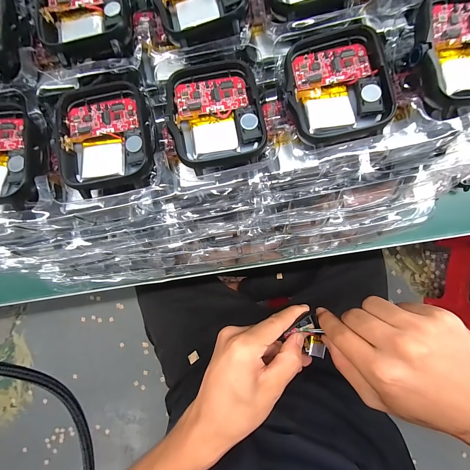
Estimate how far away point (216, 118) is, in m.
0.095
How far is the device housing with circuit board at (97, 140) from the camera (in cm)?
9.7
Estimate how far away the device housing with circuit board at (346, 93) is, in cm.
9.3
